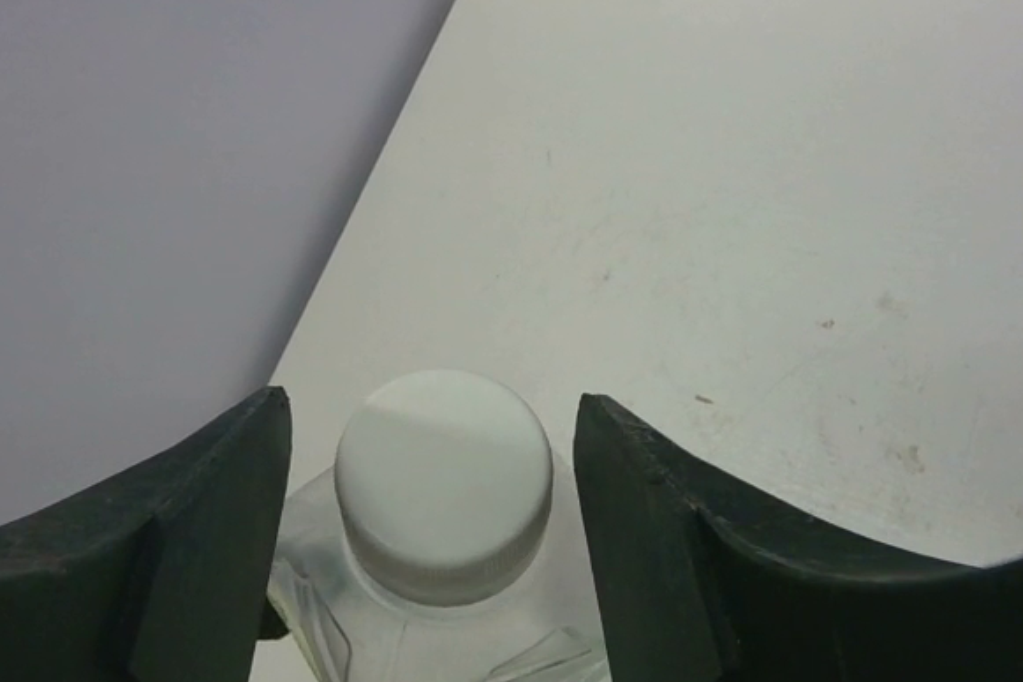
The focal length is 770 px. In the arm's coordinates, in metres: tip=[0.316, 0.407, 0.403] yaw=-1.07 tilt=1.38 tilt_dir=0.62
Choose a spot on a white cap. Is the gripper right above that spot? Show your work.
White cap: at (442, 450)
Going straight down, the gripper lands at: (429, 406)
Offset right in the image ≈ 0.002 m
Offset up in the image ≈ -0.009 m
Image right, in the arm's axes = (cos(yaw), sin(yaw)) = (cos(-1.07), sin(-1.07)) = (0.480, -0.877)
Image up, in the arm's axes = (-sin(yaw), cos(yaw)) = (0.877, 0.480)
Move = offset right × image right + offset up × image up = 0.002 × (0.480, -0.877) + (-0.009) × (0.877, 0.480) = (-0.007, -0.006) m
Target = tip + move = (0.316, 0.407) + (-0.007, -0.006) = (0.309, 0.401) m
Length of the move = √((-0.007)² + (-0.006)²) = 0.009 m
Lined up (within 0.02 m)? 0.009 < 0.02, so yes
